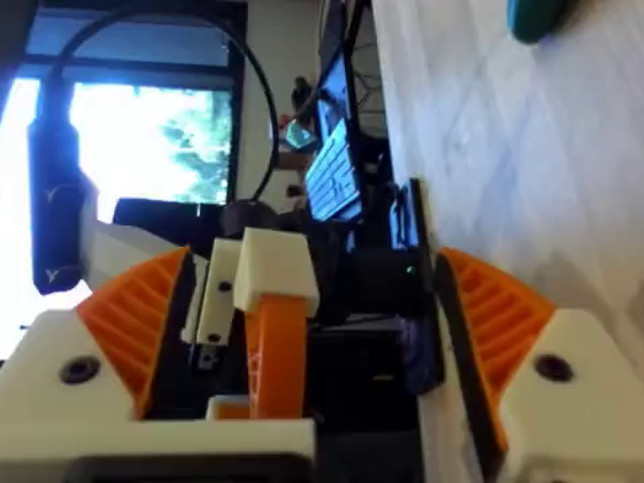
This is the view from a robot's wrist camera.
(1) camera to the spot at pixel x=144, y=248 distance pls
Solution: That's 30.6 centimetres.
(2) please estimate depth for the spot at pixel x=208, y=51
Solution: Around 275.7 centimetres.
(3) Could you estimate how far the spot at pixel x=564, y=173 is from the camera?
Solution: I'd say 26.8 centimetres.
(4) Is the spot at pixel x=177, y=118 more remote from the camera than the spot at pixel x=438, y=87? Yes or no?
Solution: yes
(5) I'd like to know the distance between the spot at pixel x=443, y=122 and the spot at pixel x=564, y=173.
Solution: Around 18.0 centimetres, point to point.
(6) Find the depth of the spot at pixel x=443, y=122.
Solution: About 43.4 centimetres.
(7) Estimate depth: the spot at pixel x=424, y=370.
Solution: 43.3 centimetres, roughly.
(8) What is the distance between the spot at pixel x=438, y=87 and the spot at pixel x=144, y=248, measured point to point?
Solution: approx 29.9 centimetres
